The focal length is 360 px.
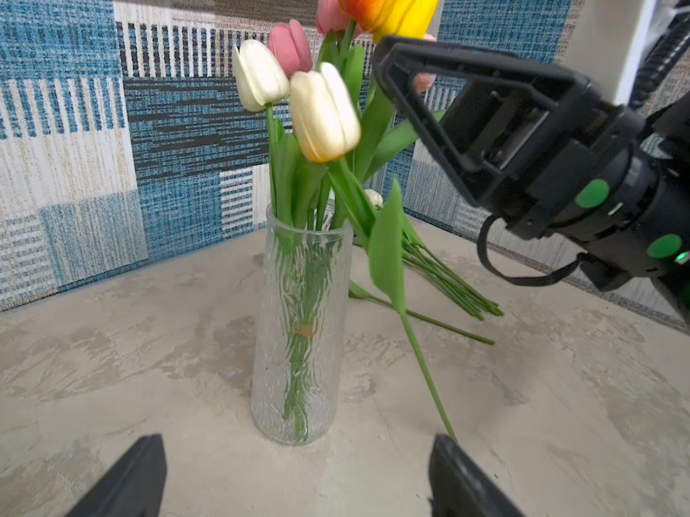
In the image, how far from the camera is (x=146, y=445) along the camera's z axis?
8.0 centimetres

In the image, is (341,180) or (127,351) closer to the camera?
(341,180)

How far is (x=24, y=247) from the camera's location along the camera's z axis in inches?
16.57

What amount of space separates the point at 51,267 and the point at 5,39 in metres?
0.265

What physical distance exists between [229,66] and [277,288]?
433 millimetres

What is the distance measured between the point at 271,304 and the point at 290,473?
0.144 meters

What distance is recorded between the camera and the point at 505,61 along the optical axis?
170mm

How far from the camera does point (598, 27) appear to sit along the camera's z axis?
0.185m

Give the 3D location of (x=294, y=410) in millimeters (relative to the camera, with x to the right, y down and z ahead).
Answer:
(-46, 121, 310)

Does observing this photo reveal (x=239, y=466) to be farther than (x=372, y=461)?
No

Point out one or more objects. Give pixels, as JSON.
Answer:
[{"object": "clear glass vase", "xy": [300, 327]}]

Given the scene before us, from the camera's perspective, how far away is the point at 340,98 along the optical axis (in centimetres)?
19.5

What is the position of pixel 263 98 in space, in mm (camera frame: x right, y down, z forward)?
(-56, -100, 235)

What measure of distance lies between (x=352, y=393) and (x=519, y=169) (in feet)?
0.926

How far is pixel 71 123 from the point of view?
41.4 centimetres

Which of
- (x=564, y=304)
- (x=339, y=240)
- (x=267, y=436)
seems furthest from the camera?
(x=564, y=304)

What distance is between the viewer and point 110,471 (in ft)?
0.234

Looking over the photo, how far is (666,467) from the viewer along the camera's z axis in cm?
39.2
